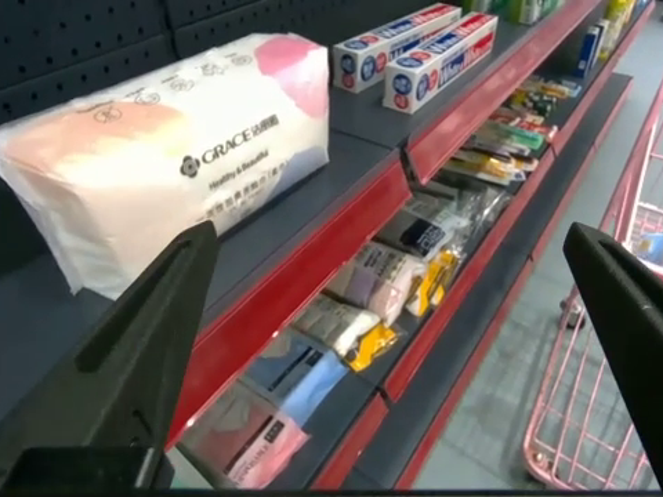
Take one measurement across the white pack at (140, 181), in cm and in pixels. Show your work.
True span ≈ 20.2 cm
Opposite edges: (34, 219), (328, 115)
Span in the image = √((328 − 34)² + (219 − 115)²) = 312 px
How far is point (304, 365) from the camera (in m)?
0.689
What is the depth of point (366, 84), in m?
0.504
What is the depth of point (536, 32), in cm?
65.2
